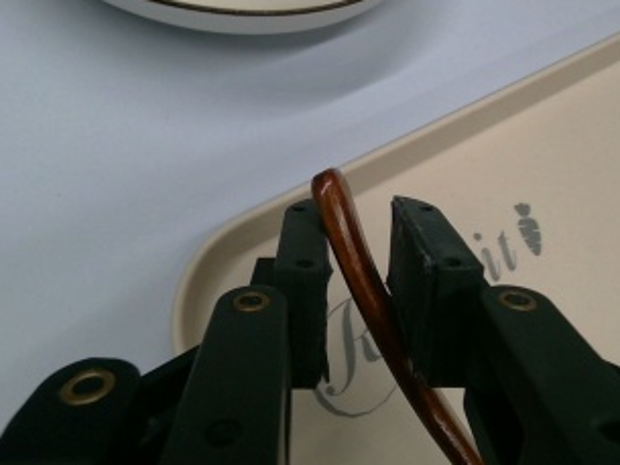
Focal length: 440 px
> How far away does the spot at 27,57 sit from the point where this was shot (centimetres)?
15.4
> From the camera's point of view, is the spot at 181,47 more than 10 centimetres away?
yes
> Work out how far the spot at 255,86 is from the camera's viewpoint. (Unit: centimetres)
16.2
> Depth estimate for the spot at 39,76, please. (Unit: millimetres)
152
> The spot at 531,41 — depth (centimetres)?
19.1
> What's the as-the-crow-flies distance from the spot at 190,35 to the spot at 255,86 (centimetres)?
3.2
